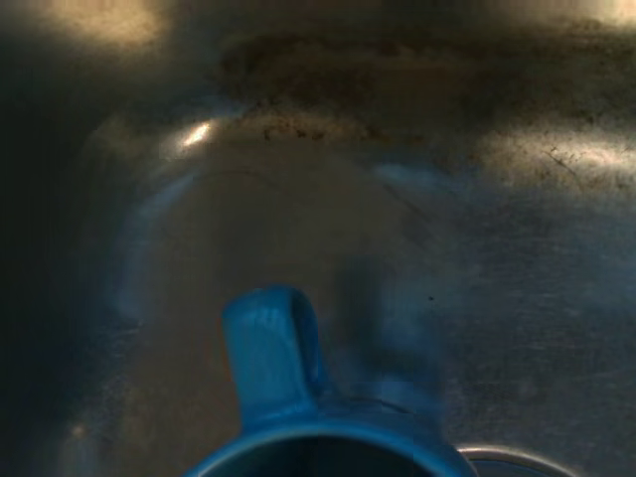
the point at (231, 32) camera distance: 174 millimetres
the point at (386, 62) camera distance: 185 millimetres
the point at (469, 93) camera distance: 188 millimetres
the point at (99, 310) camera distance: 211 millimetres
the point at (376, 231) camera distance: 200 millimetres
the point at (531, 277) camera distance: 191 millimetres
